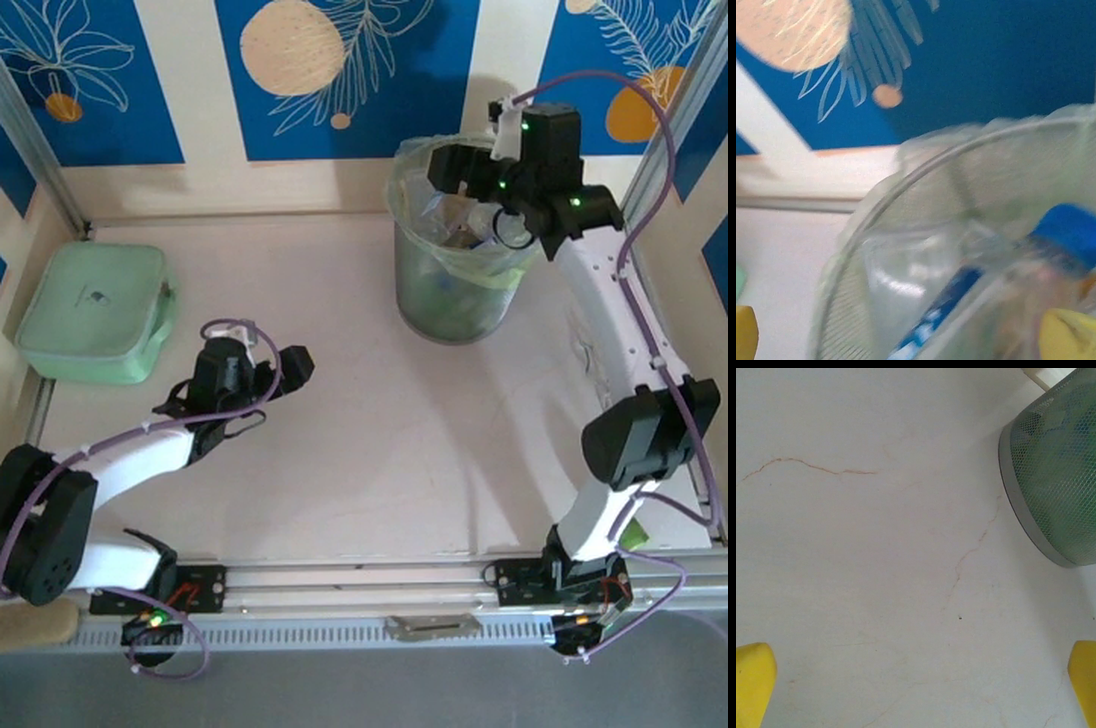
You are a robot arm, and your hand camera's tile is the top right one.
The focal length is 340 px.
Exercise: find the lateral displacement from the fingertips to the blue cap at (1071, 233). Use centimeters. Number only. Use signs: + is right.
7.4
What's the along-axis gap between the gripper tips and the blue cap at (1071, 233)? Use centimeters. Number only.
5.5
